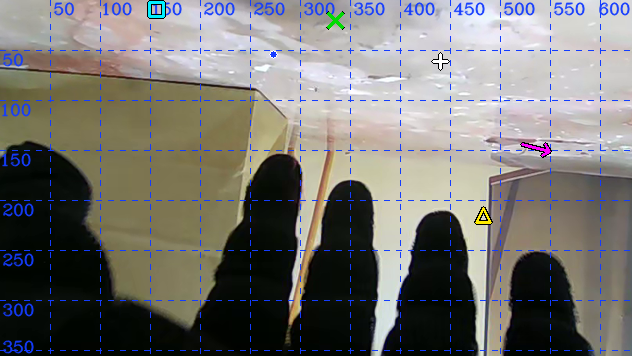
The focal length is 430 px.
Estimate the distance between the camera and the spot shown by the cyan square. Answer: approx. 174 mm
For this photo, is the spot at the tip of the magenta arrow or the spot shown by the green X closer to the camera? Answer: the spot shown by the green X
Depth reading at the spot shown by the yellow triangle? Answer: approx. 684 mm
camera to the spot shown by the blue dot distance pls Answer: approx. 217 mm
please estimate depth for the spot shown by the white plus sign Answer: approx. 199 mm
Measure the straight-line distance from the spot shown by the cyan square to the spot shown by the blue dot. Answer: approx. 62 mm
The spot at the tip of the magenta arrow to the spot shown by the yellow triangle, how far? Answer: approx. 281 mm
